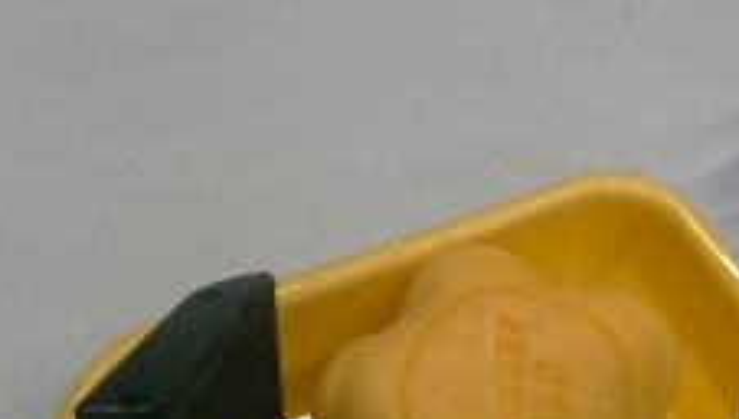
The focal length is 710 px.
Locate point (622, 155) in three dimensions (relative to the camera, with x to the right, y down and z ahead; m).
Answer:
(0.072, -0.015, 0.197)

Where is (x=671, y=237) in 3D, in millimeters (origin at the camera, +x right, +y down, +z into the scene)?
(63, 6, 141)

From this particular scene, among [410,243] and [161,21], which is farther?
[161,21]

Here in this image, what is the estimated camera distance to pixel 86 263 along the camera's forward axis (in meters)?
0.180

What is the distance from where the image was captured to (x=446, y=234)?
0.452ft

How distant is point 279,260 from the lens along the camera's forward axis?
179mm

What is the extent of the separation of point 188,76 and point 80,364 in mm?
92

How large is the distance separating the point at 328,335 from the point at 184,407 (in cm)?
7.1

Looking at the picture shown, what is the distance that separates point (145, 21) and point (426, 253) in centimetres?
14.2

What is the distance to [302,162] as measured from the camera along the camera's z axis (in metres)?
0.198

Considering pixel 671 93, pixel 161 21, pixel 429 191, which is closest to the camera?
pixel 429 191

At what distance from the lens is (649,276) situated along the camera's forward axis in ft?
0.486

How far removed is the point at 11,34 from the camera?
23.0 cm

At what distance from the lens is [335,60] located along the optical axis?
222 mm

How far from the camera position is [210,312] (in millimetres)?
86

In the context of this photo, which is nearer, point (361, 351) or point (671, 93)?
point (361, 351)

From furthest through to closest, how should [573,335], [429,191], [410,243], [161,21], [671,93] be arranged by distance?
[161,21] → [671,93] → [429,191] → [410,243] → [573,335]

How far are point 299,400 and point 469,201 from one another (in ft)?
0.240

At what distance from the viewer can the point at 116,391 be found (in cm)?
7.0

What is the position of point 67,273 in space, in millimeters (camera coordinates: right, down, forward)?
(-72, 16, 179)

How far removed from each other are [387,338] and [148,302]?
7.8 cm

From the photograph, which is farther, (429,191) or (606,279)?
(429,191)

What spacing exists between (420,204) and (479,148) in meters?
0.026
